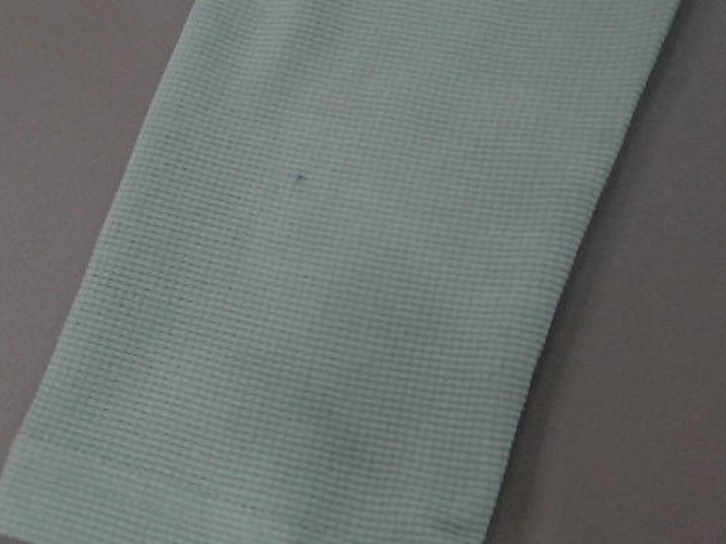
> So how far away from us is the point at (x=60, y=14) in this picture?
Approx. 22.4 cm.
> What is the direct line distance between the point at (x=60, y=14) and the point at (x=656, y=450)?
Approx. 21.6 cm.
> Give me the difference in range between the point at (x=128, y=163) and the point at (x=629, y=454), the first being farther.
Approx. 4.0 cm.
> Which of these is closer to the viewer: the point at (x=263, y=220) or the point at (x=656, y=450)?
The point at (x=656, y=450).
> Find the distance between the point at (x=337, y=331) and the camera.
Approx. 18.4 cm.
> How far is the point at (x=550, y=166) from where the picture was taken?
Approx. 18.7 cm.
> Using depth, how far is the point at (x=629, y=454) from the point at (x=337, y=331)?
Approx. 7.8 cm.
